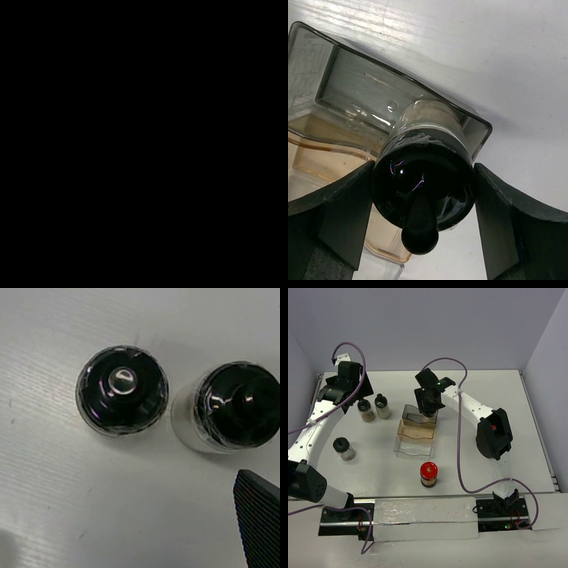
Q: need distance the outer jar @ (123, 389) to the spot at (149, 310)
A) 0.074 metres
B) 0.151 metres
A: B) 0.151 metres
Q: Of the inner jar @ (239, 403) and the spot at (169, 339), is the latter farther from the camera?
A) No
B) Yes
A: B) Yes
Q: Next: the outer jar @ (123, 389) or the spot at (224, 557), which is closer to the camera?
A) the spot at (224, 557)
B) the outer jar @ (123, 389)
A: B) the outer jar @ (123, 389)
